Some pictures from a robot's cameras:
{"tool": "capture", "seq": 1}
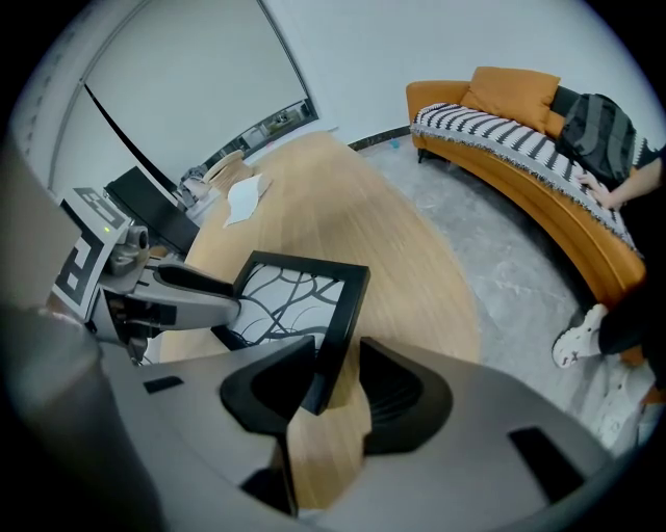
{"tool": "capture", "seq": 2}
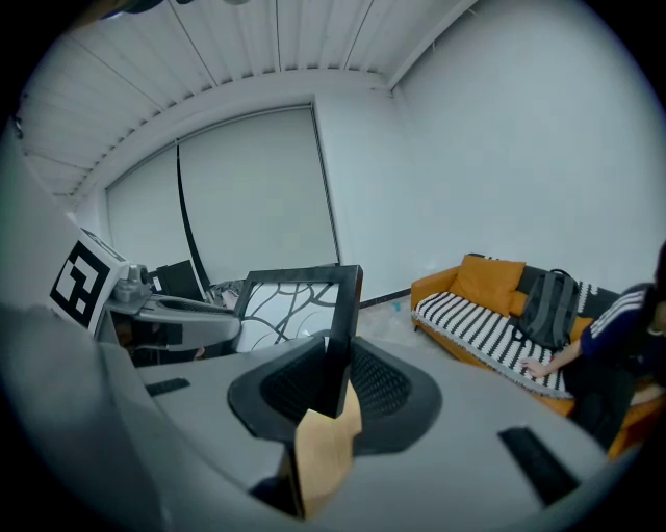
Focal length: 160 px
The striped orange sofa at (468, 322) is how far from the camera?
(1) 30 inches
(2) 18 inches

1

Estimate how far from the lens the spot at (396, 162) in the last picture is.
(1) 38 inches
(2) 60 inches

2

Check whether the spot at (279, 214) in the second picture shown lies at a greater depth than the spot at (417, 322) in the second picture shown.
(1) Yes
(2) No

1

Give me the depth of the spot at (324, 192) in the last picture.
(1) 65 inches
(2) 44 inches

1

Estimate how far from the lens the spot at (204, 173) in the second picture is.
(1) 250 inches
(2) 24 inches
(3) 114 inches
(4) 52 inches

4

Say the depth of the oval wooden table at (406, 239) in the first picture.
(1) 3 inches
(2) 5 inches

2

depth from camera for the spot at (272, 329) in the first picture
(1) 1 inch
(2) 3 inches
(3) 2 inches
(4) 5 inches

4

